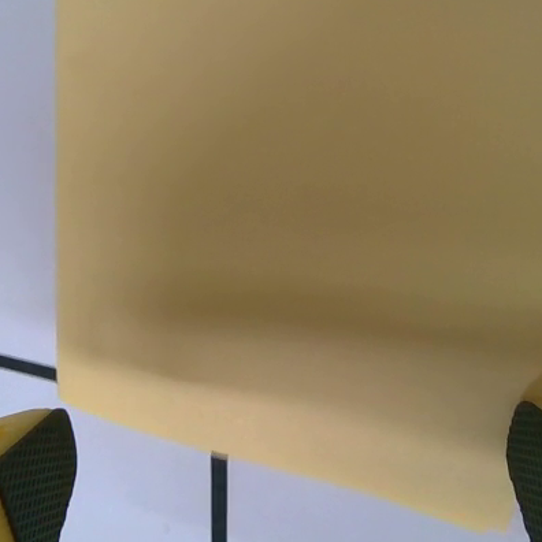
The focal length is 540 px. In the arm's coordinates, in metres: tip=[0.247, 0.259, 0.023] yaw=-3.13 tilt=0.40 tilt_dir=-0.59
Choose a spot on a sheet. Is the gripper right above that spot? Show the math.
Sheet: at (348, 174)
Spot straight below the gripper: (312, 396)
Gap right in the image: about 0.008 m
Gap up in the image: about 0.044 m
Image right, in the arm's axes = (cos(yaw), sin(yaw)) = (cos(-3.13), sin(-3.13)) = (-1.000, -0.012)
Image up, in the arm's axes = (-sin(yaw), cos(yaw)) = (0.012, -1.000)
Move = gap right * image right + gap up * image up = 0.008 * (-1.000, -0.012) + 0.044 * (0.012, -1.000) = (-0.007, -0.044) m
Target = tip + move = (0.247, 0.259) + (-0.007, -0.044) = (0.240, 0.215) m
Distance to move = sqrt((-0.007)^2 + (-0.044)^2) = 0.045 m
Lined up (within 0.02 m)? 0.045 >= 0.02, so no
